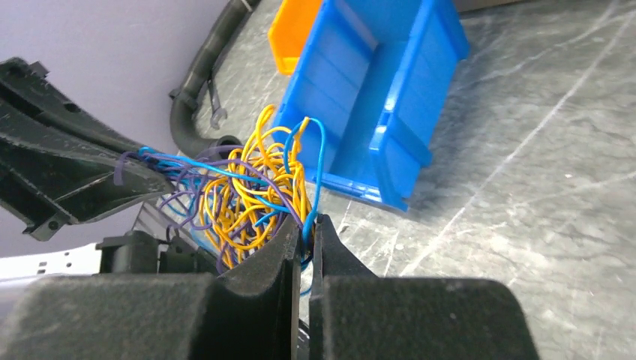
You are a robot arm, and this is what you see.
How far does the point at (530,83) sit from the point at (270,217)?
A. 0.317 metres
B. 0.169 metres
A. 0.317 metres
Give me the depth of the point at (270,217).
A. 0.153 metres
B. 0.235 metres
A. 0.153 metres
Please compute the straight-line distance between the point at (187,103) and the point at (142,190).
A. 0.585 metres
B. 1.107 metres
A. 0.585 metres
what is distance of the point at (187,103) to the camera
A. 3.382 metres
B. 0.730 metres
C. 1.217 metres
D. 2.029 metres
B. 0.730 metres
